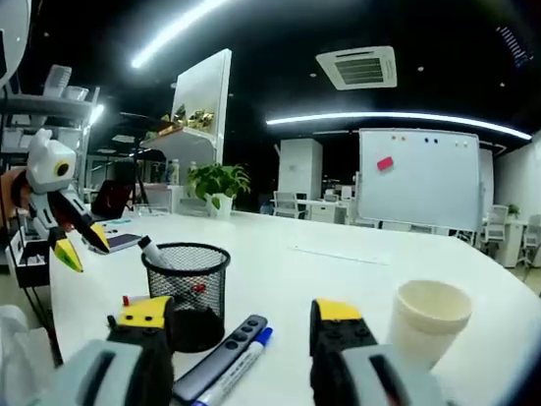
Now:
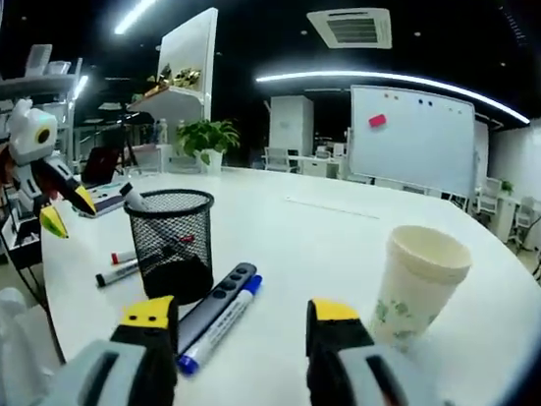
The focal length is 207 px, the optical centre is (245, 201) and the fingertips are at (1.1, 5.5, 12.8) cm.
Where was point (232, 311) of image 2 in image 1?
[243, 361]
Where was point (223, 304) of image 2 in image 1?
[235, 354]
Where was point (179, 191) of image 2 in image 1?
[195, 244]
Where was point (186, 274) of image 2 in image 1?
[197, 323]
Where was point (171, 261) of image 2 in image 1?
[183, 308]
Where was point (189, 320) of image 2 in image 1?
[201, 367]
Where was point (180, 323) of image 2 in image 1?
[192, 369]
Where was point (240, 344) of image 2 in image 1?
[251, 391]
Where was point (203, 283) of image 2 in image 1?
[215, 332]
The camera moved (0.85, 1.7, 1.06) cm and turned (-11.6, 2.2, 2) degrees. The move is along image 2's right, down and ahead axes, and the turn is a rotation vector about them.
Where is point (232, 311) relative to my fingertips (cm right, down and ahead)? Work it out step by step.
In image 1: (243, 361)
Lens distortion: too large to triangulate
Depth by eye ≈ 16.3 cm
Right of the camera ≈ -1.1 cm
Down from the camera ≈ 9.5 cm
From the fingertips = (right, down, depth) - fingertips = (-1.1, 9.5, 16.3) - (1.1, 5.5, 12.8) = (-2.2, 4.0, 3.5) cm
Between the fingers? no
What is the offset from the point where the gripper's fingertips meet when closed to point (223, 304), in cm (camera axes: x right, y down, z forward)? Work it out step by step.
In image 1: (235, 354)
Lens distortion: too large to triangulate
Depth by eye ≈ 17.1 cm
Right of the camera ≈ -2.0 cm
Down from the camera ≈ 9.3 cm
From the fingertips = (right, down, depth) - fingertips = (-2.0, 9.3, 17.1) - (1.1, 5.5, 12.8) = (-3.1, 3.8, 4.3) cm
Between the fingers? no
